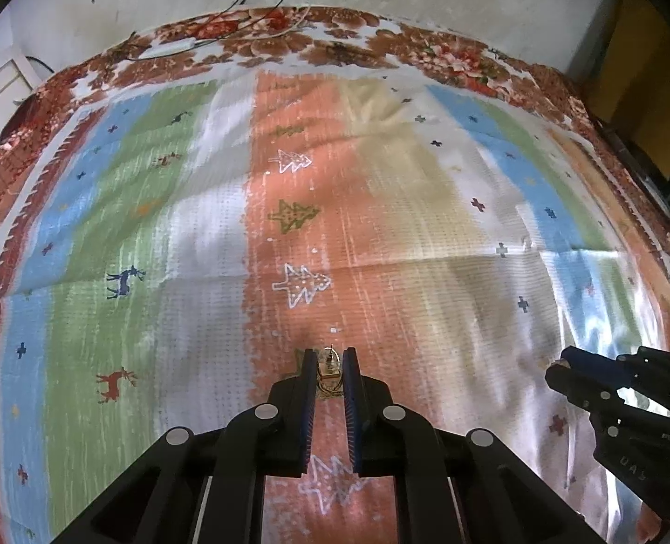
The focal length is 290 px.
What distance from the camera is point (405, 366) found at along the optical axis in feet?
0.594

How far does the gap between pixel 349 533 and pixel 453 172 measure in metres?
0.352

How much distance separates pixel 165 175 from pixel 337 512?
0.326 meters

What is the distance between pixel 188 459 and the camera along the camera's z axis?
0.164ft

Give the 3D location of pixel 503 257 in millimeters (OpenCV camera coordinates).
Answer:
(163, -16, 242)

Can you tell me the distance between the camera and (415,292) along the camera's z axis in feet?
0.697

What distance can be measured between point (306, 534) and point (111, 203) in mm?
329

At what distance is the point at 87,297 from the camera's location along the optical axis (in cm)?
16.8

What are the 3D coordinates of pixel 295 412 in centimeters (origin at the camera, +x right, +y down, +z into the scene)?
(-1.1, 3.9, 7.3)

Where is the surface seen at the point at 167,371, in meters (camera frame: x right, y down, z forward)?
(-0.109, 0.064, 0.155)

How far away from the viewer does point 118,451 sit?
117mm

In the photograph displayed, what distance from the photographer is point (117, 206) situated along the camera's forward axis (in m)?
0.221

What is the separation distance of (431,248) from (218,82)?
425 millimetres

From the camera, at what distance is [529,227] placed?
0.271 metres

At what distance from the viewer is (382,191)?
0.873ft

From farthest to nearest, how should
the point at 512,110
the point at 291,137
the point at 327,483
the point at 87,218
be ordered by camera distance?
1. the point at 512,110
2. the point at 291,137
3. the point at 87,218
4. the point at 327,483

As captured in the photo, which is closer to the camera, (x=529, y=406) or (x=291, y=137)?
(x=529, y=406)

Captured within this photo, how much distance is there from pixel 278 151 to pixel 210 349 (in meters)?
0.212

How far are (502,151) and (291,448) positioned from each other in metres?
0.464

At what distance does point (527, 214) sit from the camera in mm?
281

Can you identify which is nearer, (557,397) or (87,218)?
(557,397)

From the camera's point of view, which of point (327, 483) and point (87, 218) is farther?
point (87, 218)

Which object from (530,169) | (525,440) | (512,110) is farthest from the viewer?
(512,110)
